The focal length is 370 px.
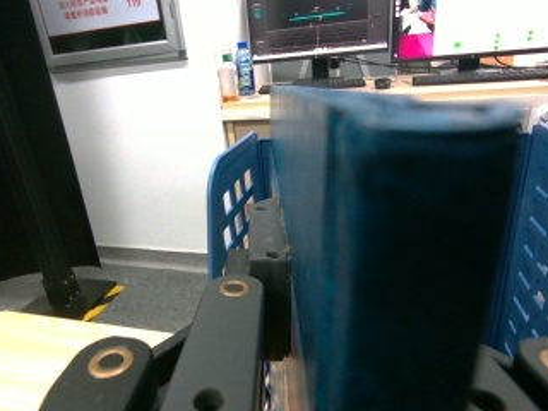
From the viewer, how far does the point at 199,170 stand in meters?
1.536

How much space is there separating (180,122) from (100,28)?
459 millimetres

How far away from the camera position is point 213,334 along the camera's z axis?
0.063 m

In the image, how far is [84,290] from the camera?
5.395 ft

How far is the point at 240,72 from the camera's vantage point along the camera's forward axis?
1471 millimetres

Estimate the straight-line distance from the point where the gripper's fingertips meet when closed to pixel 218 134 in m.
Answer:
1.386

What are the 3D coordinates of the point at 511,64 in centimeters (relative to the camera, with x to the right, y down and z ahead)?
(94.4, -56.4, 150.1)

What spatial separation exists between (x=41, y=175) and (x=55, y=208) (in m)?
0.138

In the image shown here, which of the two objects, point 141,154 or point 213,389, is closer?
point 213,389

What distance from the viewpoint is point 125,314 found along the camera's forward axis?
1494mm

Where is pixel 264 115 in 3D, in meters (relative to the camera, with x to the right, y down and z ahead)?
(-0.036, -0.331, 1.368)

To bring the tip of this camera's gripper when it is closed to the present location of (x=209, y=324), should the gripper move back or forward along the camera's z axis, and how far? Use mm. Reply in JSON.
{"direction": "back", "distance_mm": 47}

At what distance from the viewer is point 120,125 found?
1537 mm

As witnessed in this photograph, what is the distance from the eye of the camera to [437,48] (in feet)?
4.955

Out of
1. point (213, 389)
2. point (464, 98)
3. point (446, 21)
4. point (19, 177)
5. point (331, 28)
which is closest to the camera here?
point (213, 389)

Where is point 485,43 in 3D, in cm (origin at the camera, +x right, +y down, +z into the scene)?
(81.6, -62.5, 145.1)

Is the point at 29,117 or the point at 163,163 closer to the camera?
the point at 29,117

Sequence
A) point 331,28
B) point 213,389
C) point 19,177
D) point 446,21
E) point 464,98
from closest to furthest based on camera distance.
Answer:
1. point 213,389
2. point 464,98
3. point 19,177
4. point 446,21
5. point 331,28

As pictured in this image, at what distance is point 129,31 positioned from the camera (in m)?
1.370

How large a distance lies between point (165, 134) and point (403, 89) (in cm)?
92.9

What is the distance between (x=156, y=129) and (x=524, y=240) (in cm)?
146.9

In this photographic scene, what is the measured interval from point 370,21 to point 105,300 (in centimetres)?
163.4

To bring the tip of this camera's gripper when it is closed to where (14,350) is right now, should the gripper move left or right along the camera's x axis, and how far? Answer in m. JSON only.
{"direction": "left", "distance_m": 0.338}

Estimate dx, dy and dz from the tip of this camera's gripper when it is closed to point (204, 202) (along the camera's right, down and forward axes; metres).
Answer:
(-0.305, -0.018, 1.485)

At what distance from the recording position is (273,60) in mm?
1707

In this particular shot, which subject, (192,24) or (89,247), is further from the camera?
(89,247)

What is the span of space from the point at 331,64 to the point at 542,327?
1802 mm
